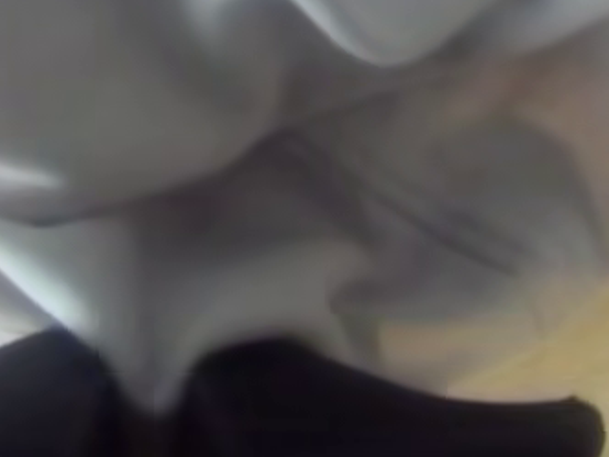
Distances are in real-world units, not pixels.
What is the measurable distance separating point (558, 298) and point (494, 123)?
37 millimetres

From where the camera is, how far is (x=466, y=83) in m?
0.104

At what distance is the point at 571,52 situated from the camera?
104 millimetres

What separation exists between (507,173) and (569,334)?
0.038 m

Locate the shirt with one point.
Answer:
(63,4)

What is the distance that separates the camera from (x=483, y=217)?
11.1cm

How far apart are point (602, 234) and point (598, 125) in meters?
0.021

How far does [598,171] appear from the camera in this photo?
11.1 centimetres

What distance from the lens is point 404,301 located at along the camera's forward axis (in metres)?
0.112

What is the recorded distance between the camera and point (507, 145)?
108mm

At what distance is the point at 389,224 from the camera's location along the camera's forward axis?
0.111 meters

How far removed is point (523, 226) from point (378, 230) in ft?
0.090

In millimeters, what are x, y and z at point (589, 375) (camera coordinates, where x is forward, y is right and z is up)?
(129, 65, -34)

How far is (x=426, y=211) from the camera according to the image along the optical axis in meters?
0.110

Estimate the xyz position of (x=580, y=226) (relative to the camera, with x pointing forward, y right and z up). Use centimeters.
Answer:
(11.3, 5.3, -0.1)
